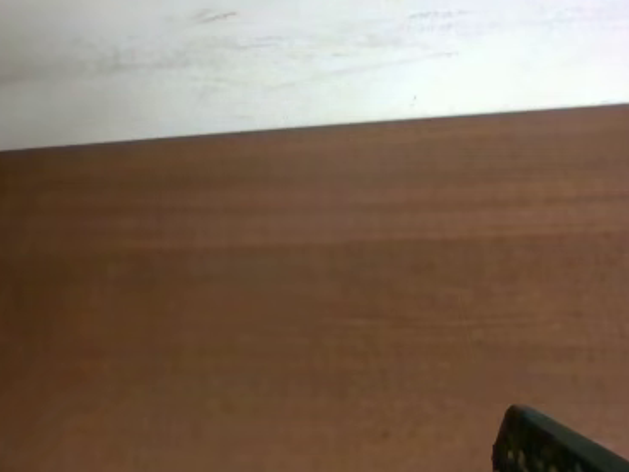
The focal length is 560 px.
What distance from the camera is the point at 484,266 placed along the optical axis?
1.822 feet

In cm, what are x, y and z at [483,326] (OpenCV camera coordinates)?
(15.1, 8.3, 52.9)

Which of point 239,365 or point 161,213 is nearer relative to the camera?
point 239,365

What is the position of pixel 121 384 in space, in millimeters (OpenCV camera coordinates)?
(-190, 146, 526)

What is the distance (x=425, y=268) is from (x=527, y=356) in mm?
118

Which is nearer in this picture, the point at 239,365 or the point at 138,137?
the point at 239,365

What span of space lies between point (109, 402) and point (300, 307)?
0.684 ft

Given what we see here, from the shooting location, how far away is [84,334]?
55.2cm

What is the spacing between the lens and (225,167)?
633 millimetres

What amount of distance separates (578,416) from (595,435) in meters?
0.018

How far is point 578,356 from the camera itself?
1.676 ft

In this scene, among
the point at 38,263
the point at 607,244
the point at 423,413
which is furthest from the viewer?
the point at 38,263

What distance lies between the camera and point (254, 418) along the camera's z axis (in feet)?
1.653

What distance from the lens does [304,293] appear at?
1.823 feet

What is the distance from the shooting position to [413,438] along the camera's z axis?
1.601ft

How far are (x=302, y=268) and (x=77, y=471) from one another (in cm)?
29.0

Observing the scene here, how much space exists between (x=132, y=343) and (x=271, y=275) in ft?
0.520

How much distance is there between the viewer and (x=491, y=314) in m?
0.533

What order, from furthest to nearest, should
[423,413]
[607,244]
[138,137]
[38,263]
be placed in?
[138,137], [38,263], [607,244], [423,413]

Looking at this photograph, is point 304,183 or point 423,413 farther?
point 304,183

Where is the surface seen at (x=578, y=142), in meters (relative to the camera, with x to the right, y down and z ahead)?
(0.270, -0.097, 0.610)

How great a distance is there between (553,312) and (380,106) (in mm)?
270

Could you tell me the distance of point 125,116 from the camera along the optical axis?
0.626 metres
